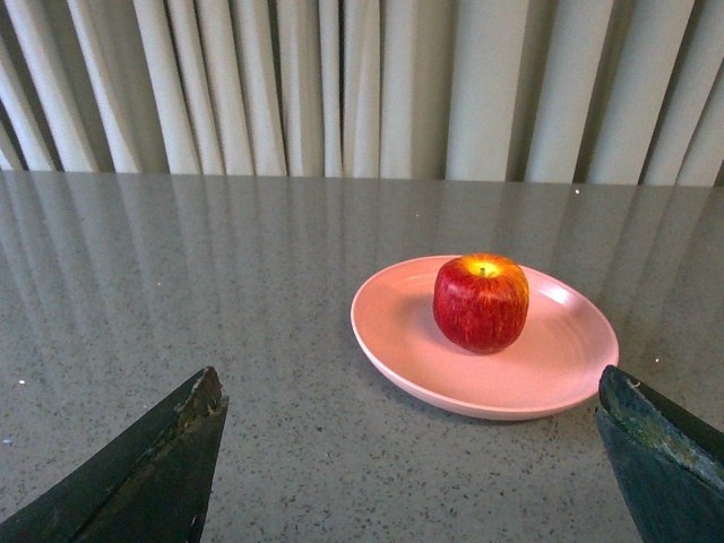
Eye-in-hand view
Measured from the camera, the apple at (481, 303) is 30.2 cm away.
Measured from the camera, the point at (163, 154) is 72.9 cm away.
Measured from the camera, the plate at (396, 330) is 36.1 cm away.
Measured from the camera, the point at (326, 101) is 66.2 cm away.
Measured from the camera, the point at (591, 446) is 27.4 cm away.
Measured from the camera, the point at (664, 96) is 67.0 cm away.
